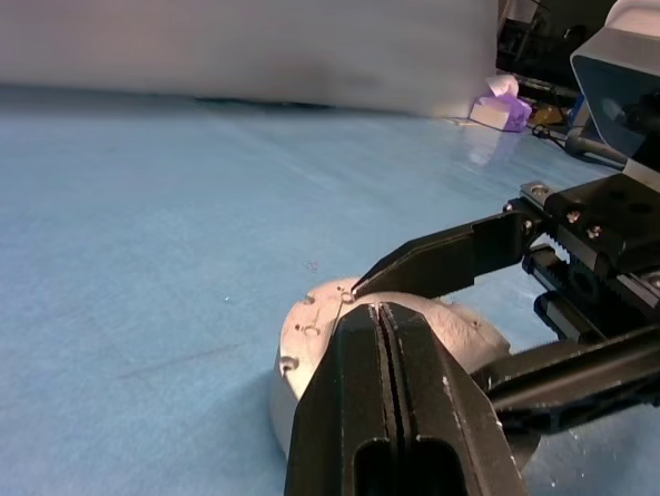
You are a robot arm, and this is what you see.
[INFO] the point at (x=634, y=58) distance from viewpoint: 11.1cm
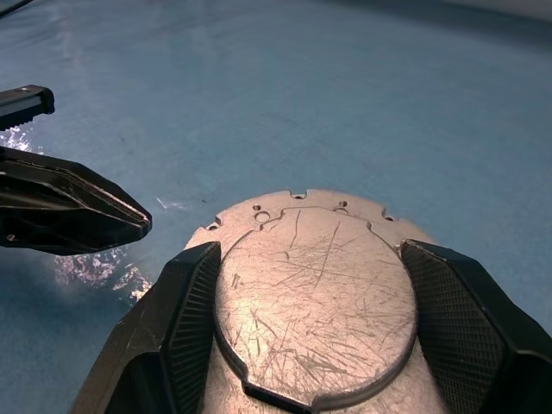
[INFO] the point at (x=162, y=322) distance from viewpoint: 6.6cm
